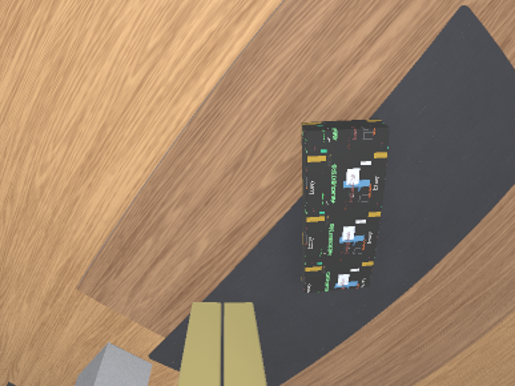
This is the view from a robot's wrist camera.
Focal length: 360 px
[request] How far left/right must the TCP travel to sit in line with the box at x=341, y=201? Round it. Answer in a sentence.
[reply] The off-center distance of the box at x=341, y=201 from the gripper centerline is 13 centimeters to the right.
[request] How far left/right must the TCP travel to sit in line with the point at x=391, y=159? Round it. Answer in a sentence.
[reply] The off-center distance of the point at x=391, y=159 from the gripper centerline is 19 centimeters to the right.
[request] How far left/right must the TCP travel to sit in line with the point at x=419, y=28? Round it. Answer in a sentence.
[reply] The off-center distance of the point at x=419, y=28 from the gripper centerline is 20 centimeters to the right.
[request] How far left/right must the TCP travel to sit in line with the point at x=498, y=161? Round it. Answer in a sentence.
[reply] The off-center distance of the point at x=498, y=161 from the gripper centerline is 35 centimeters to the right.
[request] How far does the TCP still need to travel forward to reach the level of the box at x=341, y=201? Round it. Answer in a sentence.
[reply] Moving straight along its axis, the tool tip reaches the level of the box at x=341, y=201 after 24 centimeters.
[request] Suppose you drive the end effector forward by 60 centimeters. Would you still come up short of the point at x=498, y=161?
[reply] No
